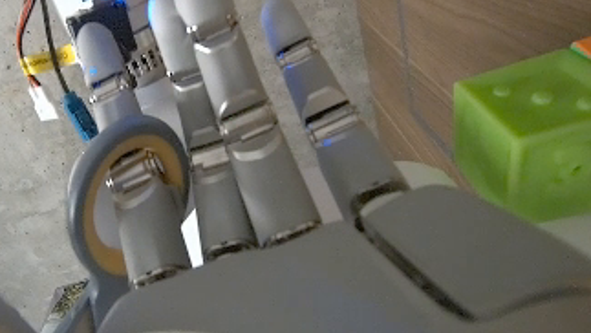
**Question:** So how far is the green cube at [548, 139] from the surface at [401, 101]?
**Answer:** 54.8cm

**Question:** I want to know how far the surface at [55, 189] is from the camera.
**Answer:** 92.6cm

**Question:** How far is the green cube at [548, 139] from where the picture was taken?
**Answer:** 22.2cm

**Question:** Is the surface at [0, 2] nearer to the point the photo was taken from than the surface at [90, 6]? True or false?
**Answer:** false

